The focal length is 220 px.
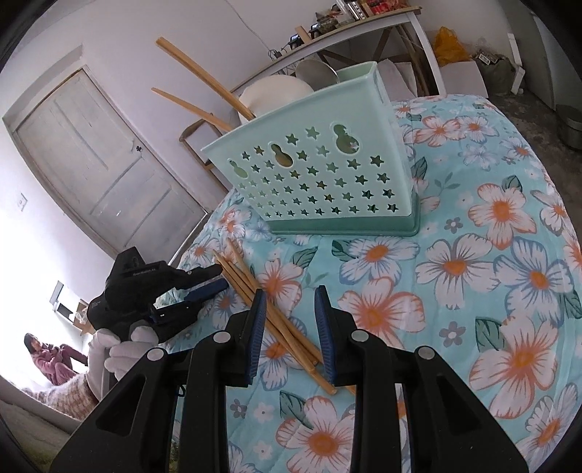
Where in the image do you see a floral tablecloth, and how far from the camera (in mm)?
(473, 255), 126 mm

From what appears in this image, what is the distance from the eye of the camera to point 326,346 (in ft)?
0.27

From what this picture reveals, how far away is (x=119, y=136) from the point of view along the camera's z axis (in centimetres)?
127.5

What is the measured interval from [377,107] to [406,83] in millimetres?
1496

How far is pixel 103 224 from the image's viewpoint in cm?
130.3

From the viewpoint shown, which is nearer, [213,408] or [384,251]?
[213,408]

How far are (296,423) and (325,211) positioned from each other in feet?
0.62

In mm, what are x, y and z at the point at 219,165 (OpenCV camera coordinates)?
(-73, -80, 221)

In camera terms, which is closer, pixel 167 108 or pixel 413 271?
pixel 413 271

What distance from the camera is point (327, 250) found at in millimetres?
218

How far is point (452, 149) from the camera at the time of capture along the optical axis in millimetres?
189

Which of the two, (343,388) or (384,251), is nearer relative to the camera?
(343,388)

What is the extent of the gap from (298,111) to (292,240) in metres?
0.15

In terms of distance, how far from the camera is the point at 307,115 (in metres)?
0.13

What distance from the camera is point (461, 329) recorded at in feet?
0.34

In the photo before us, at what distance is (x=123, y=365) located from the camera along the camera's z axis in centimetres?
15.0

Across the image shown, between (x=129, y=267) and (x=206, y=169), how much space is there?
4.891 ft

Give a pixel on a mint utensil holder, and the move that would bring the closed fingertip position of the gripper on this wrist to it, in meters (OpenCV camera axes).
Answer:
[320, 171], offset (0.025, -0.092, 0.045)

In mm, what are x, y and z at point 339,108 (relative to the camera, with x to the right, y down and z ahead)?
(32, -82, 120)
